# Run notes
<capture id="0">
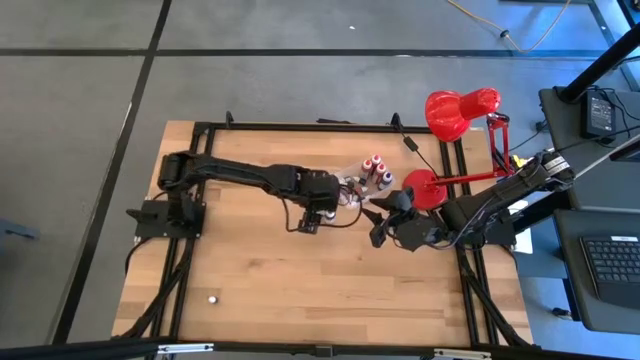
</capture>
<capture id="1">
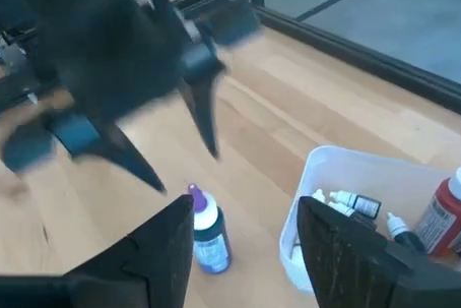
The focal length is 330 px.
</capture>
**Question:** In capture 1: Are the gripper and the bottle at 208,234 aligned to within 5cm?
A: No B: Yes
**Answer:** A

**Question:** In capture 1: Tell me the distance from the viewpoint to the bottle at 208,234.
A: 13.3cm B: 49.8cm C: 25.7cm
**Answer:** C

